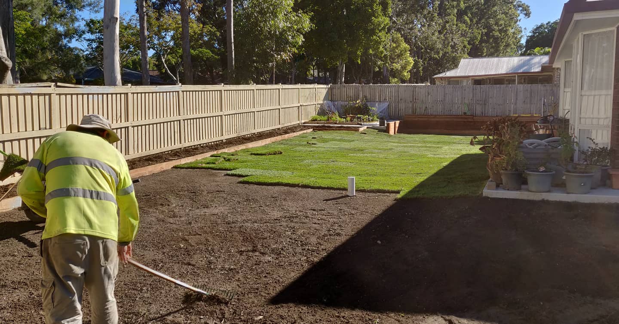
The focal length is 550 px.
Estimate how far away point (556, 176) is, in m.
8.781
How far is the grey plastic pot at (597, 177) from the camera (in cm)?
843.0
